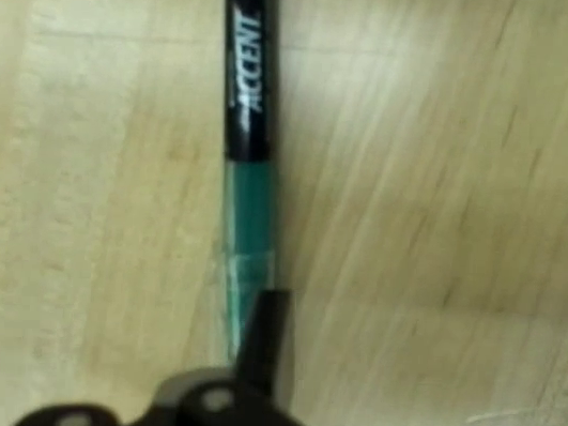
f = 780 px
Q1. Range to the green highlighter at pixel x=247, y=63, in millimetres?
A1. Roughly 176 mm.

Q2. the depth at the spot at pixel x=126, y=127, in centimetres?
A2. About 19.7 cm.

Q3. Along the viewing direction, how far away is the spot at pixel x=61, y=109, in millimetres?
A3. Roughly 199 mm from the viewpoint.

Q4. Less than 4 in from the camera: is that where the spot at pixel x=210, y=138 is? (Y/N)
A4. N

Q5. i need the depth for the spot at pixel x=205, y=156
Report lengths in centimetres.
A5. Maybe 19.5 cm.

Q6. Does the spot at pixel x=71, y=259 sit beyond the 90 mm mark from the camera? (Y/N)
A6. Y

